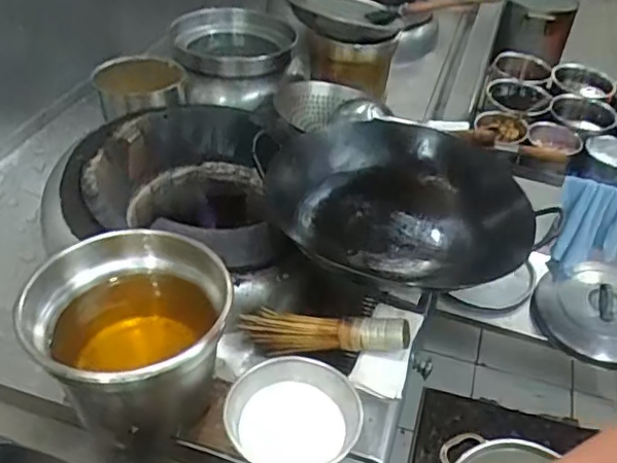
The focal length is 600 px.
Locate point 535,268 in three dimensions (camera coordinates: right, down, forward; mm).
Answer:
(652, 105, 1686)

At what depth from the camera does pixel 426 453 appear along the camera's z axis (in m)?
1.640

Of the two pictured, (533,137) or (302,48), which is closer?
(533,137)

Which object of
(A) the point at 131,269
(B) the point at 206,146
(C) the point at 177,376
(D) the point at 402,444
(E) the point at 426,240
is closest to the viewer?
(C) the point at 177,376

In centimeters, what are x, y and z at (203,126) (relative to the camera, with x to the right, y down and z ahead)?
(-21.3, -21.5, 124.6)

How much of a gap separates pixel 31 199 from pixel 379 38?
788 millimetres

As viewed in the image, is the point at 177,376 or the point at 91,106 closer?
the point at 177,376

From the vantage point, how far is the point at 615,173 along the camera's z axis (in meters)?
1.254

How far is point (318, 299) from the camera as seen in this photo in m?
1.097

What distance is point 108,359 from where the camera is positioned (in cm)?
79.7

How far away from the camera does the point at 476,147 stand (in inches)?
46.66

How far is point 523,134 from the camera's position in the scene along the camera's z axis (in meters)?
1.316

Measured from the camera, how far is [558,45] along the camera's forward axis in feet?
7.023

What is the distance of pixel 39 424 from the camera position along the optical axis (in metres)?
0.853

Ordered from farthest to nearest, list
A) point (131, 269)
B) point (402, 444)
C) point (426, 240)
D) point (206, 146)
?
point (402, 444)
point (206, 146)
point (426, 240)
point (131, 269)

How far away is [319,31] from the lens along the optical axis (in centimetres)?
134.3

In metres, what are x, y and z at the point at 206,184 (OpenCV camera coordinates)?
(-0.214, -0.098, 1.283)

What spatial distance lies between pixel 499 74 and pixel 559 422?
1008 mm

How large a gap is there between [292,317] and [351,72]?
78.7 cm

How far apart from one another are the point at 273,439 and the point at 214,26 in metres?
1.188

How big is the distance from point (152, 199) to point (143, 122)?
0.549 ft

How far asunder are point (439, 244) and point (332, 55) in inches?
26.85

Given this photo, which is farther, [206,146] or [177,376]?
[206,146]
